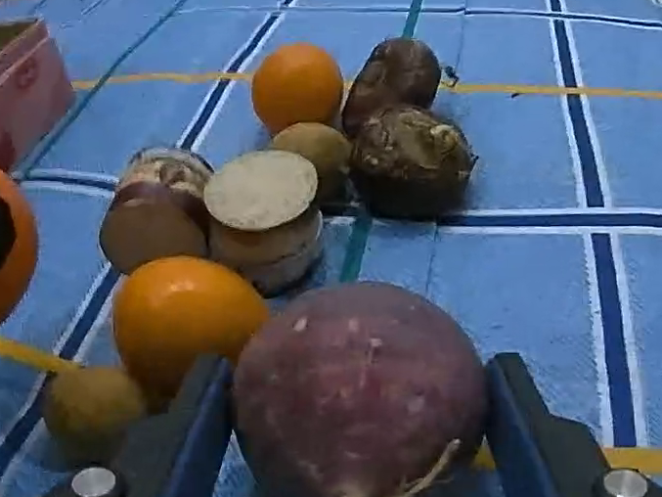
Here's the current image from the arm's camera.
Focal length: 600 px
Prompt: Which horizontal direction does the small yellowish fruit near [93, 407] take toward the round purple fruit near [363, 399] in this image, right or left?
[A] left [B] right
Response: [B] right

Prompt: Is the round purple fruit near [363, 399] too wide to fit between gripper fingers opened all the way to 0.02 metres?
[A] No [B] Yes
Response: [B] Yes

